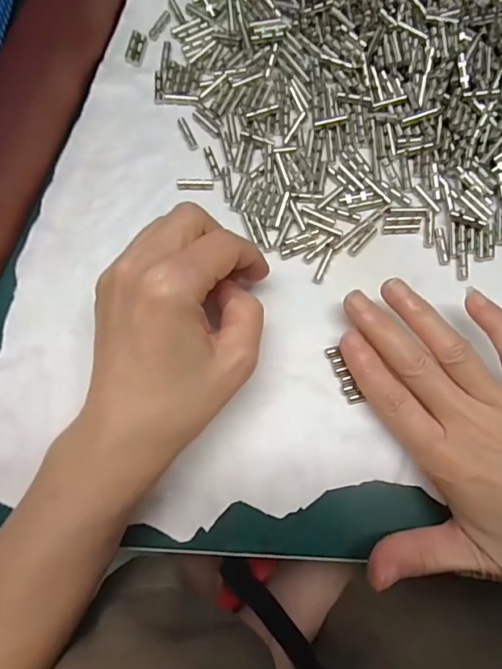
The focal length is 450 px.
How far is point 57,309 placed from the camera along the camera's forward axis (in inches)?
9.23

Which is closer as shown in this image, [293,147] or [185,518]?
[185,518]

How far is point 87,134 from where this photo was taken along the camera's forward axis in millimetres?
259

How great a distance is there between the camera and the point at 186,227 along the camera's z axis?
0.640ft

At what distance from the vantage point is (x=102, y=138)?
0.848ft

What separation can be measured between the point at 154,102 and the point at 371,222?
0.14 meters

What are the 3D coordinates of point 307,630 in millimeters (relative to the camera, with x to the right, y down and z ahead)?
(51, 267, 407)

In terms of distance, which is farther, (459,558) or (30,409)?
(30,409)

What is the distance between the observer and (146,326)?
0.553 feet

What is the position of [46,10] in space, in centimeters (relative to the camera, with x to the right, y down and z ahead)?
(-11.4, -18.1, 25.1)

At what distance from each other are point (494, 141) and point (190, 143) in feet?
0.56

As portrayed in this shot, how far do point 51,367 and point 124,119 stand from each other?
0.15 m

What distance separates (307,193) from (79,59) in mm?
155

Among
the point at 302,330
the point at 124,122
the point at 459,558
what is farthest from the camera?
the point at 124,122

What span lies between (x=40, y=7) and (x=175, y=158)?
0.356 feet

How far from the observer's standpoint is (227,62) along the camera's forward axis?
27.1 centimetres

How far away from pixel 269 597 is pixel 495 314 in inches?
14.02

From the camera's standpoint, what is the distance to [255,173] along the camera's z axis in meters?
0.25

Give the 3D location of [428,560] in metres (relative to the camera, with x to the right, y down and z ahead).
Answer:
(0.075, 0.095, 0.189)

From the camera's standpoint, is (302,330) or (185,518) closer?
(185,518)

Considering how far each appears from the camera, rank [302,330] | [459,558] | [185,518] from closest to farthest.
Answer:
[459,558] < [185,518] < [302,330]

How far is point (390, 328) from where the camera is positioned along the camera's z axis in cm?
21.4

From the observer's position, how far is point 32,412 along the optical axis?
221 mm
